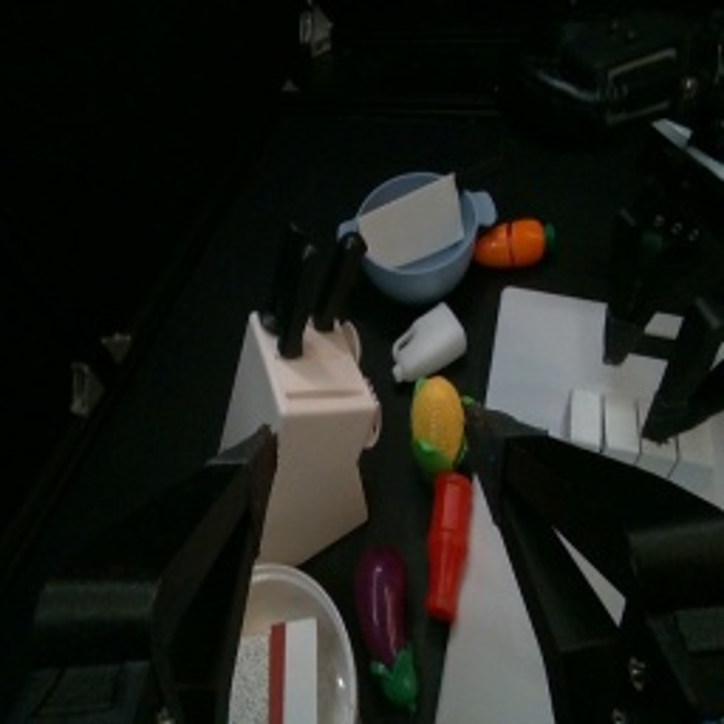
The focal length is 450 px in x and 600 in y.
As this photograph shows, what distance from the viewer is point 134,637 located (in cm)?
6.9

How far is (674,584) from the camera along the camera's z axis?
7.2 centimetres

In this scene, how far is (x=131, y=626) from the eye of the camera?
0.07m

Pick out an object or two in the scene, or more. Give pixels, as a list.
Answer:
- knife block [318, 425]

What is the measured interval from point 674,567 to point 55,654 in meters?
0.10

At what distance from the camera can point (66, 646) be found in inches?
2.69

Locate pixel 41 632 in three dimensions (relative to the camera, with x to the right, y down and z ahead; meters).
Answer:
(-0.050, 0.031, 0.068)

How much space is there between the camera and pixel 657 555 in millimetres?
72

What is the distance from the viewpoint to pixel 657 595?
7.1 centimetres

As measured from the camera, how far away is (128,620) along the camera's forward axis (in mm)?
69

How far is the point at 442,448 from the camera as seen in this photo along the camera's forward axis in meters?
0.32

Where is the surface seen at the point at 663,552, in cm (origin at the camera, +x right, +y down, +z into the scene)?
(4.9, 2.3, 7.2)
